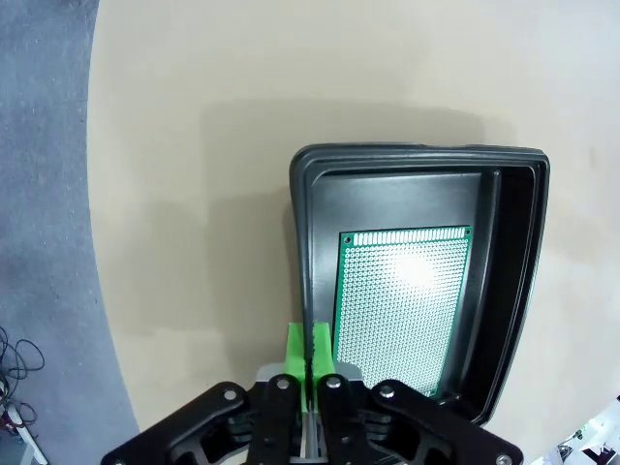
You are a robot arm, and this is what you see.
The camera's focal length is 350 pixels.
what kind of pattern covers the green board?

it has a regular grid of small round holes or dots.

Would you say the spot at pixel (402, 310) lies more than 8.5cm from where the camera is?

Yes.

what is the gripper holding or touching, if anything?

it's gripping the left side wall of the black tray.

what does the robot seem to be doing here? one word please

grasping

